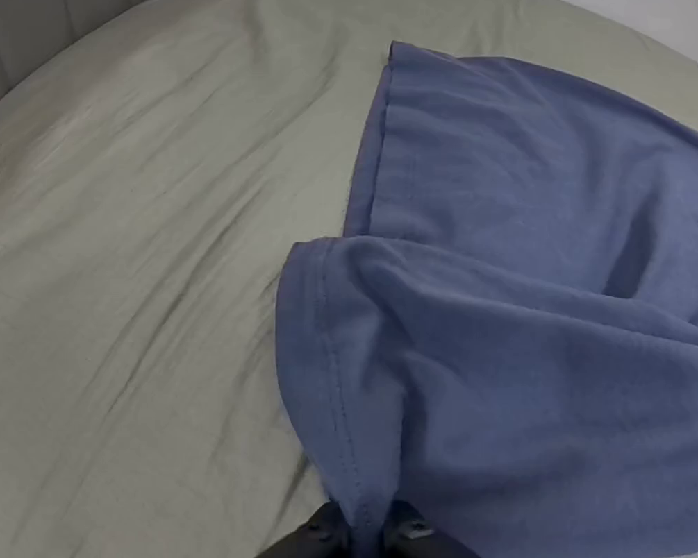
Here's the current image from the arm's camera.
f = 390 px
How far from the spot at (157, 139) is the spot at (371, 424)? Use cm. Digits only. 21.7
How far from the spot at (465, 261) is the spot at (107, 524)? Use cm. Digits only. 16.8
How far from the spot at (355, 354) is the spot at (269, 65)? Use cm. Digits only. 26.4
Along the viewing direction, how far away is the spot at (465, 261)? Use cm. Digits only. 16.1
